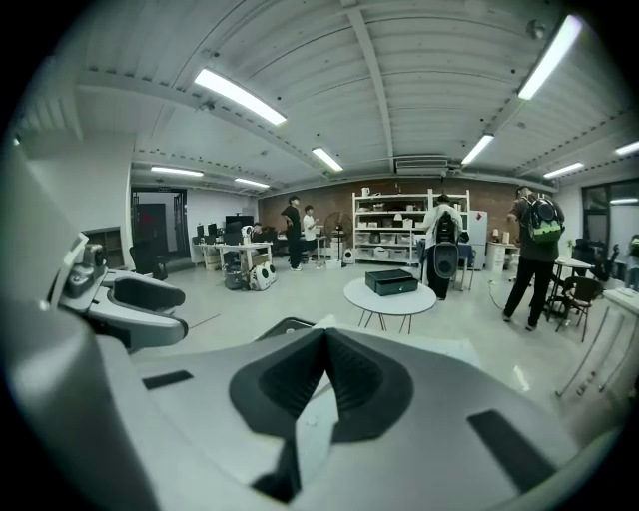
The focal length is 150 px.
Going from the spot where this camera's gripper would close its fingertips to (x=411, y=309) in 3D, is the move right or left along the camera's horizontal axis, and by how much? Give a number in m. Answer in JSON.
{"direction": "right", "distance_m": 0.373}

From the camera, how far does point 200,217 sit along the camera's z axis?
14.029 feet

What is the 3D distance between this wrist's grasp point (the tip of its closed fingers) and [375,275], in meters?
0.79

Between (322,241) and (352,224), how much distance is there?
1251 mm

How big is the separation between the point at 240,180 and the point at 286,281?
10.763 feet

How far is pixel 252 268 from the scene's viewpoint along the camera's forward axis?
2.47 meters

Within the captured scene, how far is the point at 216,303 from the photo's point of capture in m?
1.91

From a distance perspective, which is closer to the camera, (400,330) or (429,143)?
(400,330)

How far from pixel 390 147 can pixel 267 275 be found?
11.443ft

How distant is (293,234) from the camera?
11.686 feet

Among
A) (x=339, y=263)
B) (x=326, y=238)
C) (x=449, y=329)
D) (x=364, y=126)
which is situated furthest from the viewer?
(x=326, y=238)

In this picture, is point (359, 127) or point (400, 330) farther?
point (359, 127)

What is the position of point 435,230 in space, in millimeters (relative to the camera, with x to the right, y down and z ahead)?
(1454, -313, 1717)

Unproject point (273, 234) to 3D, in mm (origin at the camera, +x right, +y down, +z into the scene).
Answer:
(-1789, -673, 4955)

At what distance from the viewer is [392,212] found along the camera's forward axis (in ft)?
11.80

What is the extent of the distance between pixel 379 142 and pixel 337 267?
3.05 meters

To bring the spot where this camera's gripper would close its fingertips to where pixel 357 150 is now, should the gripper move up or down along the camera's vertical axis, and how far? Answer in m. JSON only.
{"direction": "up", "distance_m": 2.480}

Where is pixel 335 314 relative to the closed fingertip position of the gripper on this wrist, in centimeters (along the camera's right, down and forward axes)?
(13.3, 68.7, 163.5)

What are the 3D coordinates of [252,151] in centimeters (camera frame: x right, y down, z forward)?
(-166.1, -232.3, 282.3)

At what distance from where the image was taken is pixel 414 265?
3.52m

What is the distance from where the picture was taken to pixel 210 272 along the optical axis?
343.3cm

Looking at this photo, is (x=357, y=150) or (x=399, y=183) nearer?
(x=357, y=150)

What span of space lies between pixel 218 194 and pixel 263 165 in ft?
8.26

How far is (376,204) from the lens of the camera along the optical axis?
4118 mm

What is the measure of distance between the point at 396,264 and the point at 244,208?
6.02 m

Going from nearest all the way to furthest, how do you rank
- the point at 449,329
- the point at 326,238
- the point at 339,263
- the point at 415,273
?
the point at 449,329 < the point at 415,273 < the point at 339,263 < the point at 326,238

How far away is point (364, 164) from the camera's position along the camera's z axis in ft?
12.46
